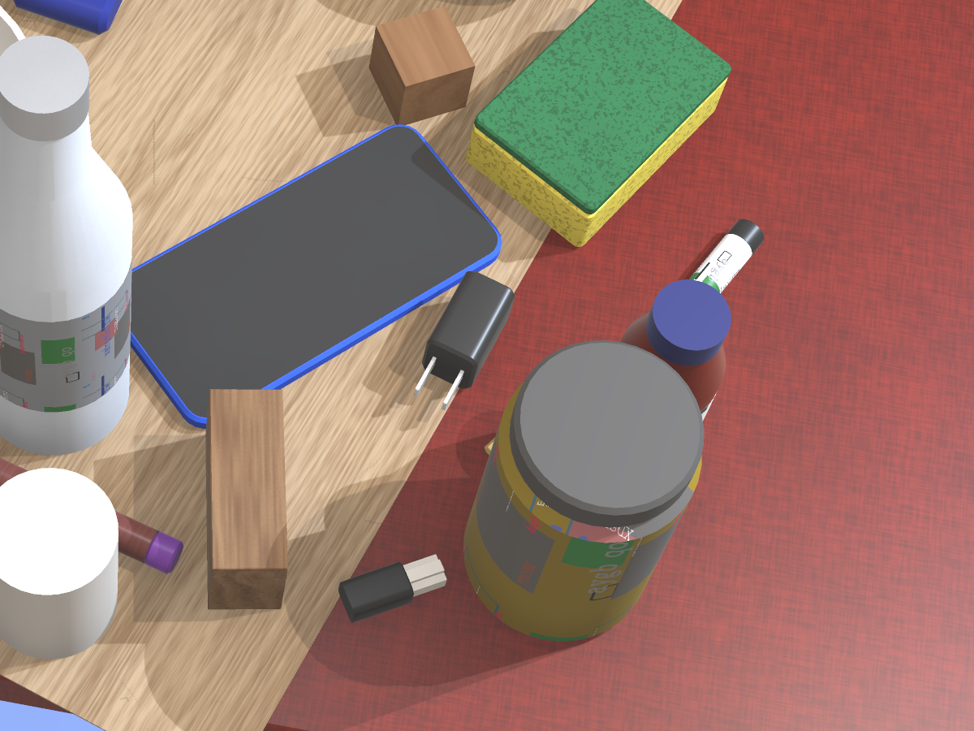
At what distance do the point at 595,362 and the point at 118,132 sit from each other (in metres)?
0.274

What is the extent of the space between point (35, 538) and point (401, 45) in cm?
28.7

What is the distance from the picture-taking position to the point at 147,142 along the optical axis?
3.519ft

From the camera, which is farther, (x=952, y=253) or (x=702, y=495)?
(x=952, y=253)

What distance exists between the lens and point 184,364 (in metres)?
1.019

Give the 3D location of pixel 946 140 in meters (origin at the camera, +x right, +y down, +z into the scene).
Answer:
(0.208, -0.102, 1.131)

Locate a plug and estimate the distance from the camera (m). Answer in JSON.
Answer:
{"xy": [390, 587], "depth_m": 0.983}

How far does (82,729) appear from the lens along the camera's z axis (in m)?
1.732

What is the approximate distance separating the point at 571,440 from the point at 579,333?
0.171m

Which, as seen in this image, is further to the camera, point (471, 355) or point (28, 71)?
point (471, 355)

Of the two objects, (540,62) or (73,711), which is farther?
(540,62)

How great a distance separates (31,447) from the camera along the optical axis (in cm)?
99.7

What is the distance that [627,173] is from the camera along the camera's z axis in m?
1.058

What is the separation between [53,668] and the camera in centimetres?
96.2

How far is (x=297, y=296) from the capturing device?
104.0 cm

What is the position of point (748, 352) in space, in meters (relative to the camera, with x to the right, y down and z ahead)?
(0.112, -0.005, 1.068)

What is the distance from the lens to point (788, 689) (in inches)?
39.40

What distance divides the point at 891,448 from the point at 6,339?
37.6 centimetres
